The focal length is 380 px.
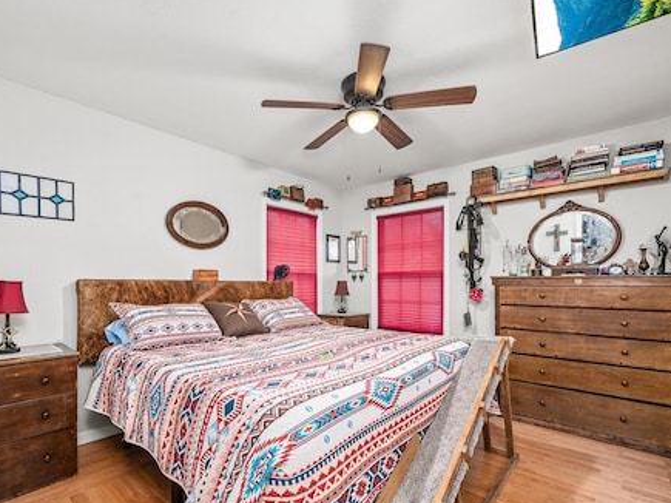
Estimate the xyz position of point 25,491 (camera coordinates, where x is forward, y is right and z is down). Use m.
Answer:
(1.95, -1.76, 1.36)

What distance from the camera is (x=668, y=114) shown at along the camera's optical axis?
10.6 feet

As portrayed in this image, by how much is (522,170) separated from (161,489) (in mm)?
3994

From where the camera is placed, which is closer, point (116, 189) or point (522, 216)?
point (116, 189)

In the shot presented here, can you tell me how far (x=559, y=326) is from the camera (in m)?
3.17

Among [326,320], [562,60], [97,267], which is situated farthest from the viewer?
[326,320]

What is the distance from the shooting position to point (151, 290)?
306 centimetres

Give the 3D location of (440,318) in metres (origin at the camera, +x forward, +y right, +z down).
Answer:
(4.43, 1.19, 0.79)

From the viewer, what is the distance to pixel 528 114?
10.2 ft

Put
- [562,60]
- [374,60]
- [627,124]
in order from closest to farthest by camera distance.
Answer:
[374,60] → [562,60] → [627,124]

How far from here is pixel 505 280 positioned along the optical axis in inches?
136

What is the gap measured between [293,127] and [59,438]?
2.76 m

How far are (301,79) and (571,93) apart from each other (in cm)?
187

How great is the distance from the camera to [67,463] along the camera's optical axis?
83.7 inches

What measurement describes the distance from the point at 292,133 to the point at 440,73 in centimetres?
138

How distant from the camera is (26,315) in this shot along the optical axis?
245 centimetres

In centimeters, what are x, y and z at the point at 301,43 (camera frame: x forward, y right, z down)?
(214, -20, -112)

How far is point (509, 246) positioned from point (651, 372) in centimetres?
157

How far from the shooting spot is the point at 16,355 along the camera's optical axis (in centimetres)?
208

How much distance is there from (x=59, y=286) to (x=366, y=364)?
2.30 m

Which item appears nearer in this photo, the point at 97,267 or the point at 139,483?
the point at 139,483

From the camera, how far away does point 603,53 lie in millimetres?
2343

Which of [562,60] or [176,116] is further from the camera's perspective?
[176,116]
